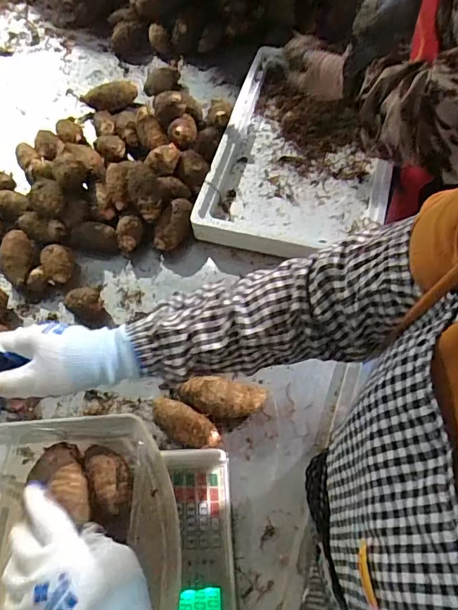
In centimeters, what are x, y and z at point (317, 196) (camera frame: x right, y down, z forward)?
(15.1, -18.4, 79.7)

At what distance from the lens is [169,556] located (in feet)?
1.554

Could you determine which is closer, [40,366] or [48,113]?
[40,366]

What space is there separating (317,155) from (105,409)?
0.565 metres

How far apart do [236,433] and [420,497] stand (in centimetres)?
38.2

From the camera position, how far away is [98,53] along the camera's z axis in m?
1.110

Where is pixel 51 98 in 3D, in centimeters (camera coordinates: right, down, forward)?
(-38.7, -45.1, 102.4)

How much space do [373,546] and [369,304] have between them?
0.171 metres

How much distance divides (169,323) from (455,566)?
0.284m

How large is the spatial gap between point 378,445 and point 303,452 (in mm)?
322

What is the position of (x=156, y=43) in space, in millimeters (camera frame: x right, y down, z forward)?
(-163, -586, 1052)

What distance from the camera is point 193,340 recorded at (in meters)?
0.431

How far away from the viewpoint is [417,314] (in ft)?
1.087

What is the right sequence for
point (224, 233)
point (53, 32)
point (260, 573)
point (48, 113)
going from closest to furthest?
point (260, 573) < point (224, 233) < point (48, 113) < point (53, 32)

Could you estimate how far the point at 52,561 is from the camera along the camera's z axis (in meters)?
0.352

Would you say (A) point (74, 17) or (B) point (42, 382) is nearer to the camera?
(B) point (42, 382)

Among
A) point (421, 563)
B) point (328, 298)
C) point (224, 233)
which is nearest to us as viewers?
point (421, 563)

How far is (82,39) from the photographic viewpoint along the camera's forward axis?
1145 mm

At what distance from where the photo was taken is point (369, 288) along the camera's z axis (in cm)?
36.2

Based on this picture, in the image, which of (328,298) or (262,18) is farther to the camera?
(262,18)

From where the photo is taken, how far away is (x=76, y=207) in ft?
2.560

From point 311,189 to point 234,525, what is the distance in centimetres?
54.0

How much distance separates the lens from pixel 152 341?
17.03 inches
